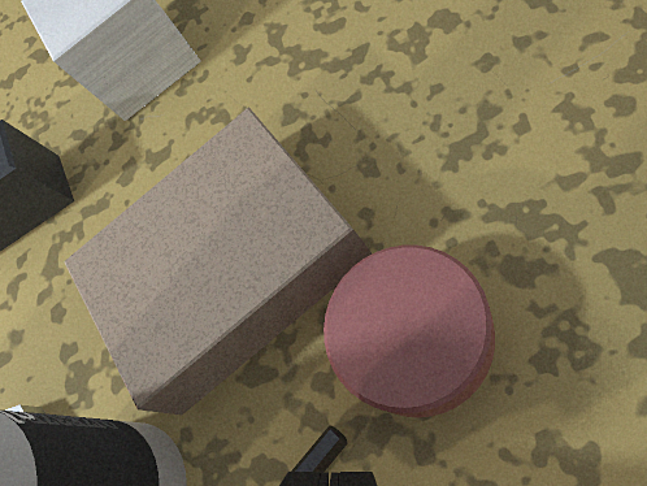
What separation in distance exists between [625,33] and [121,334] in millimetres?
197

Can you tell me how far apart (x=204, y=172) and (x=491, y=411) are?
121 millimetres

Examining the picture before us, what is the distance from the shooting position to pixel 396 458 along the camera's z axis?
0.163m

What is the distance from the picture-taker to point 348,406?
173mm

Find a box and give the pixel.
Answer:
[212,265]

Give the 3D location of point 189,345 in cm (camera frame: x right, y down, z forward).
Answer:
(-4.1, 3.1, 17.1)

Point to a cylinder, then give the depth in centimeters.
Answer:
(409,332), 15.3 centimeters

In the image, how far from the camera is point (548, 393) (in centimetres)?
15.5

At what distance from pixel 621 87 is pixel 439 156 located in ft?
0.209

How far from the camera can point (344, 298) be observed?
0.163 meters

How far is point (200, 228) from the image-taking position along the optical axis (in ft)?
0.606

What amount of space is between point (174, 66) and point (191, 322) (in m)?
0.124

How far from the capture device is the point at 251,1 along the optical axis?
25.2 cm

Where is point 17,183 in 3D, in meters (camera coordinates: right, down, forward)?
(-0.118, -0.023, 0.222)

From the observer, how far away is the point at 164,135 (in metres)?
0.240

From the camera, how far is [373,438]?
0.167m

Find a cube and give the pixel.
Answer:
(109,31)
